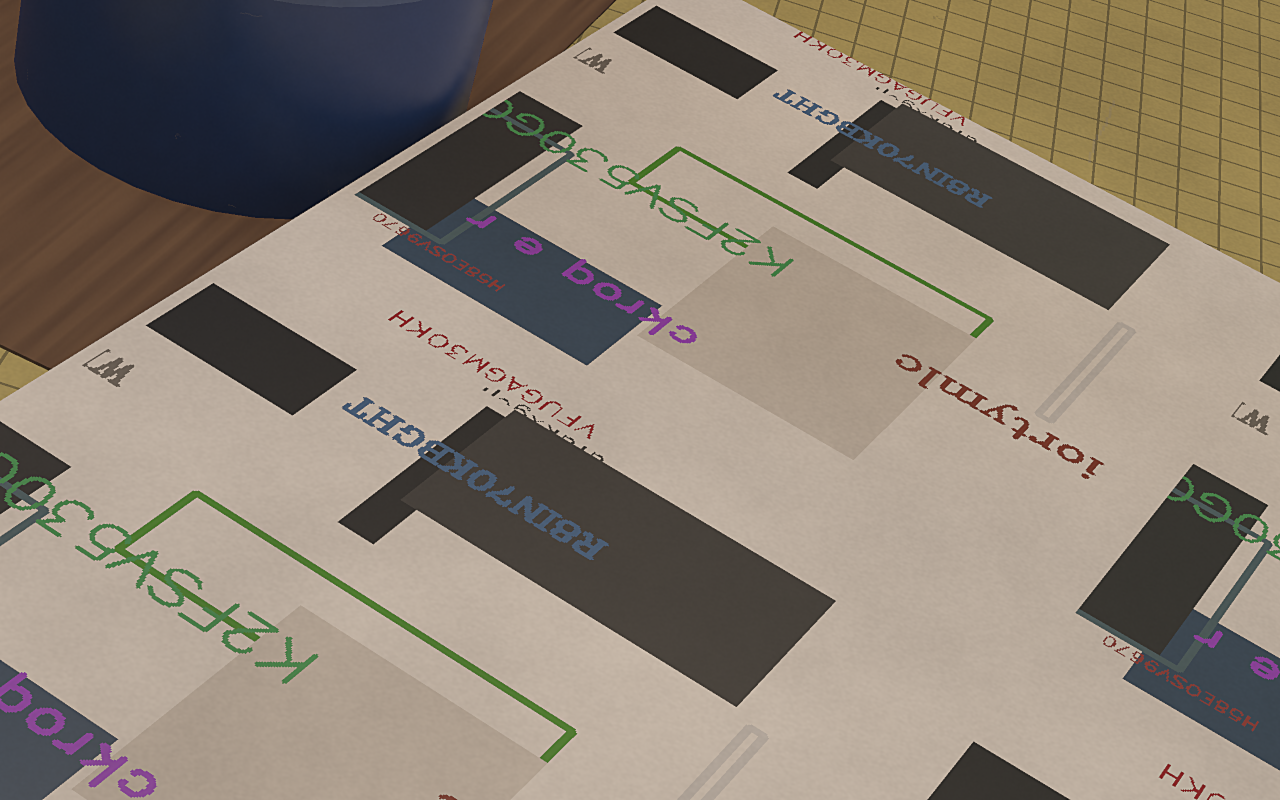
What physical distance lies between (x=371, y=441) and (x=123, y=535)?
41 millimetres

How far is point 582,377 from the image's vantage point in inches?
15.17

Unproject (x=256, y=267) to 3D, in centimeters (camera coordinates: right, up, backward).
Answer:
(-5.6, 1.9, -38.7)

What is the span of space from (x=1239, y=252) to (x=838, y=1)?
0.316 feet

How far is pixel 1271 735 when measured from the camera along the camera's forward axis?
1.184ft

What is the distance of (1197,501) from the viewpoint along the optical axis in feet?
1.308

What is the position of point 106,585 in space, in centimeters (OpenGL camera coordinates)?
(-6.6, -2.3, -32.9)

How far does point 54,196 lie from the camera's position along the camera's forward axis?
41.5 centimetres

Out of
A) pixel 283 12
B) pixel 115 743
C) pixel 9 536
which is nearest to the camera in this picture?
pixel 115 743

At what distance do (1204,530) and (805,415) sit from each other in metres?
0.062

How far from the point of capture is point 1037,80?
0.524m

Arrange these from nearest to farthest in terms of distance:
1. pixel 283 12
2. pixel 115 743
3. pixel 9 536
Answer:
pixel 115 743 → pixel 9 536 → pixel 283 12

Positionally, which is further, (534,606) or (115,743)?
(534,606)

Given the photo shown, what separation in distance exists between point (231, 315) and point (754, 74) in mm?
127

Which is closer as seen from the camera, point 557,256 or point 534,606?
point 534,606

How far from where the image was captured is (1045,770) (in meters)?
0.344

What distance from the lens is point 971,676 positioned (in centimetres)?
35.5

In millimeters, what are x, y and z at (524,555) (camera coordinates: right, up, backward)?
(-15, -21, -352)

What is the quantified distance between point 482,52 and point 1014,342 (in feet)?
0.390

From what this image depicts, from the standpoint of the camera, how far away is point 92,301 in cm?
39.7

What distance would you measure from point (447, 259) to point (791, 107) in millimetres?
87

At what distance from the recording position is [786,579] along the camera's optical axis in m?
0.361

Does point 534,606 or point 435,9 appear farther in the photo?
point 435,9
